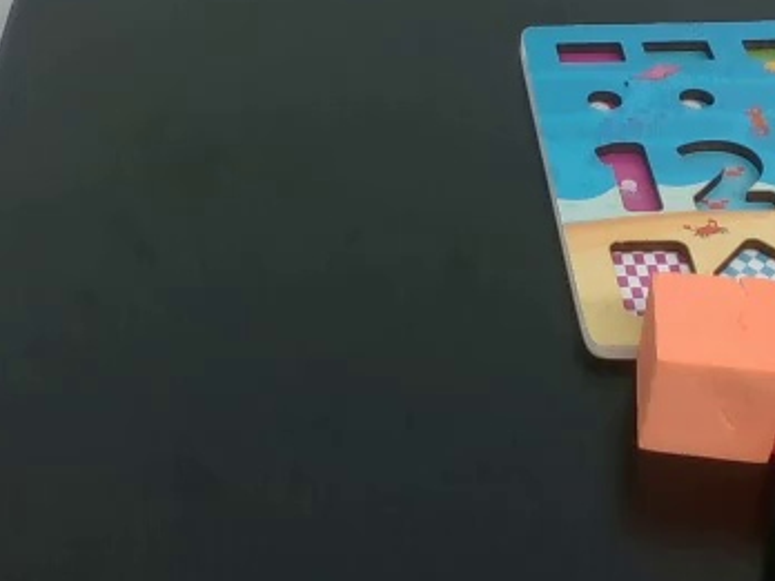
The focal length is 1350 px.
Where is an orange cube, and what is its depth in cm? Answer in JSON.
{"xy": [715, 357], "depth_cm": 29.4}
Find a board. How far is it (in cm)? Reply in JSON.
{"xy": [707, 145], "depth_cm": 39.4}
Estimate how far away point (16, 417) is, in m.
0.310
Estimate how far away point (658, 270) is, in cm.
34.8
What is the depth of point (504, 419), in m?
0.314
